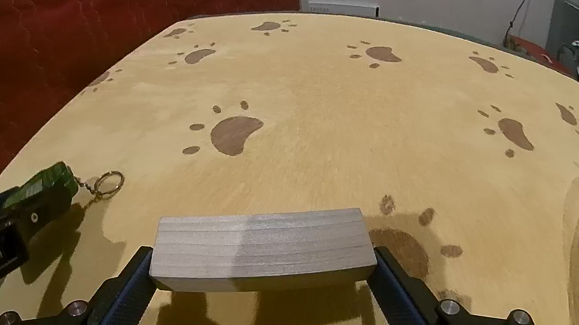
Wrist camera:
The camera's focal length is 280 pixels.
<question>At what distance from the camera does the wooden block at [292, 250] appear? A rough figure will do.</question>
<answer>Roughly 11 cm.</answer>
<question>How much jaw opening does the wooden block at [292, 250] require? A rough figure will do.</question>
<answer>Maybe 3 cm.</answer>
